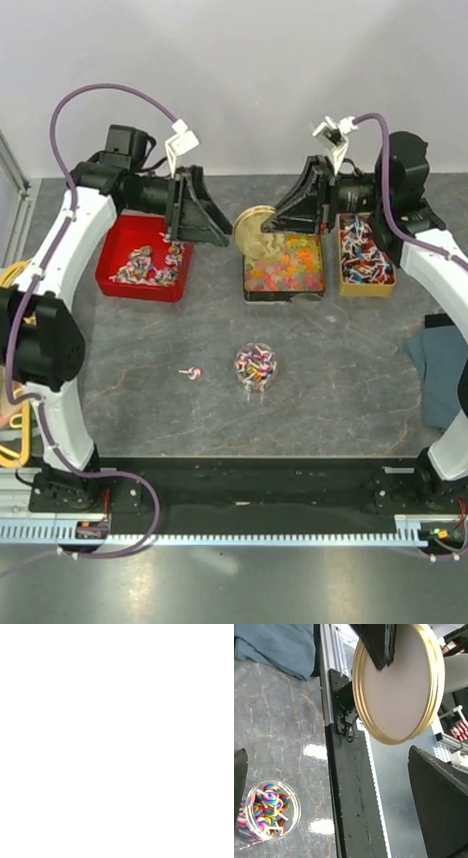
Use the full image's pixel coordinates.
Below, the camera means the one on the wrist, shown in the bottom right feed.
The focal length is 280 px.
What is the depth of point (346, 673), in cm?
80.4
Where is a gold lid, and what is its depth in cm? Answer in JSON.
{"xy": [400, 680], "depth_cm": 16.6}
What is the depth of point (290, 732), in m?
0.564
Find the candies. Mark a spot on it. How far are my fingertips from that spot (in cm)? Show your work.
Where the fingertips would meet: at (326, 755), depth ≈ 14.9 cm
Candies: at (267, 806), depth ≈ 40.8 cm
Ahead = object depth − fingertip depth = 40.8 − 14.9 = 25.9 cm
Right of the fingertips ≈ -8.9 cm
Down from the fingertips ≈ 10.8 cm
Total distance = √(ahead² + right² + down²) = √(25.9² + (-8.9)² + 10.8²) = 29.4 cm
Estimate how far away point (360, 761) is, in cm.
66.1
